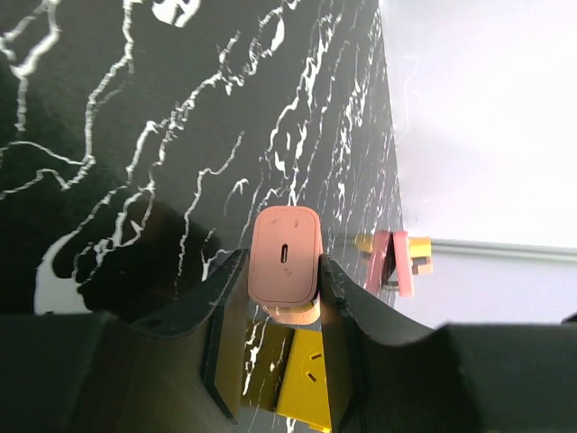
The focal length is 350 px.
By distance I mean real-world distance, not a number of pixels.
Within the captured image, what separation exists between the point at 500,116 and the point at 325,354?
2.047ft

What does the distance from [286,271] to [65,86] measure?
0.09 meters

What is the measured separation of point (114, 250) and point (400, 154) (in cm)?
70.2

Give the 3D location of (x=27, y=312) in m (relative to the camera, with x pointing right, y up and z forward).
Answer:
(-0.069, -0.024, 0.091)

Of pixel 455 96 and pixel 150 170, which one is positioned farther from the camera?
pixel 455 96

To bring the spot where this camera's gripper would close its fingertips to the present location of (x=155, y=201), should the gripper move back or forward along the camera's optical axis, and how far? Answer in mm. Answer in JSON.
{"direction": "back", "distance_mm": 19}

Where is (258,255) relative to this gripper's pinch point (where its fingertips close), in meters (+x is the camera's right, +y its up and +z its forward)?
(-0.010, 0.006, -0.015)

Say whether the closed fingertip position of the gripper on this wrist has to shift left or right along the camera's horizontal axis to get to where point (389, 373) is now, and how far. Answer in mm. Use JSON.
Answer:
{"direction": "right", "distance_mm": 17}

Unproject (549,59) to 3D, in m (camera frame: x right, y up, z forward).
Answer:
(0.370, 0.228, 0.496)

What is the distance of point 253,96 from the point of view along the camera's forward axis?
0.628 ft

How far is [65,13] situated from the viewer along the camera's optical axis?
0.10 meters

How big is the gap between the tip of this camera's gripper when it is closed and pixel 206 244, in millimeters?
38

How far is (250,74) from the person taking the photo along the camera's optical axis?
18.7 centimetres

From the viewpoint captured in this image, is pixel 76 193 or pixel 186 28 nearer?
pixel 76 193

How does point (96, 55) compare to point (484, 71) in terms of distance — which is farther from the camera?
point (484, 71)

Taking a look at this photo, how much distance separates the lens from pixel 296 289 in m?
0.13

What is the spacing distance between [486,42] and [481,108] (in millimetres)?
119

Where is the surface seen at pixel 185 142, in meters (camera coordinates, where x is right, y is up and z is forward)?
(-0.043, 0.032, 0.143)

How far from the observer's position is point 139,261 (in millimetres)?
124

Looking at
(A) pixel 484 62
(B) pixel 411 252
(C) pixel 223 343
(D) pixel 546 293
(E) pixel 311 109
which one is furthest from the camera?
(D) pixel 546 293

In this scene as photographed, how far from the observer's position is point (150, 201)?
0.13 m

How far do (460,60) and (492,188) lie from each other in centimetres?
31.6

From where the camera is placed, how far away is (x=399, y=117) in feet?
2.17

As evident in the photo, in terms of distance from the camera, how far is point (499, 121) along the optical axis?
1.971 ft

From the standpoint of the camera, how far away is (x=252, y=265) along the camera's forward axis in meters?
0.13

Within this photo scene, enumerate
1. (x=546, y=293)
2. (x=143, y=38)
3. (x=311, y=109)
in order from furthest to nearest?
(x=546, y=293), (x=311, y=109), (x=143, y=38)

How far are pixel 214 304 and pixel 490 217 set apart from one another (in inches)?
34.66
